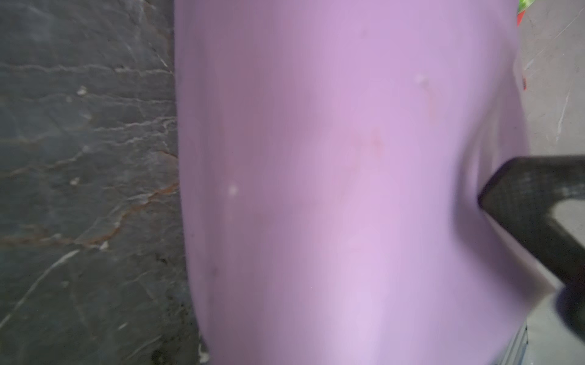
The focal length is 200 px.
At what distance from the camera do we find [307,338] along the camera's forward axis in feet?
0.197

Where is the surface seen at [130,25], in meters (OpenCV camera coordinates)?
(-0.060, -0.052, 0.076)

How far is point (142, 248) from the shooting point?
0.245 ft

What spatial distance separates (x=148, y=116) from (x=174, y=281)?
6.0 centimetres

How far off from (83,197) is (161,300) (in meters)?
0.043

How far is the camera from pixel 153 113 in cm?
7.9

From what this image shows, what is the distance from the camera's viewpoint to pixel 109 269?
0.069 metres

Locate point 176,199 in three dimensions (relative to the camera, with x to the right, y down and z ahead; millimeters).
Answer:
(-46, 10, 82)

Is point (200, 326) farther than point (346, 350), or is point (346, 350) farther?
point (200, 326)

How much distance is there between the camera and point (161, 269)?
0.255 feet

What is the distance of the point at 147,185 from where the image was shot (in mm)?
76

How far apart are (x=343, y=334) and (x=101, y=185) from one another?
9.1 cm

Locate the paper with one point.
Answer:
(348, 189)

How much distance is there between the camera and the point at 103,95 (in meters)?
0.071

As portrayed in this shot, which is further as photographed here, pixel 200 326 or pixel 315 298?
pixel 200 326

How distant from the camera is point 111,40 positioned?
0.073 metres

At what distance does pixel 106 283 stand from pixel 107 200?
0.026 meters
